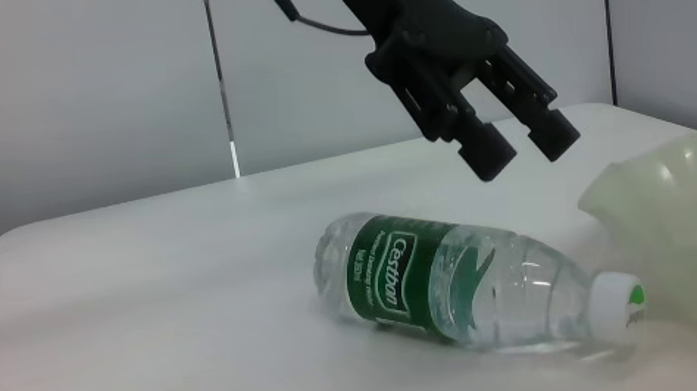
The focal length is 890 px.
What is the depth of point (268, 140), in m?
0.874
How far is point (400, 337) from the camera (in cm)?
49.2
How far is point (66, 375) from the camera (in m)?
0.504
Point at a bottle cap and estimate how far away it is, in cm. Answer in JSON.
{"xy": [616, 306], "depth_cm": 41.4}
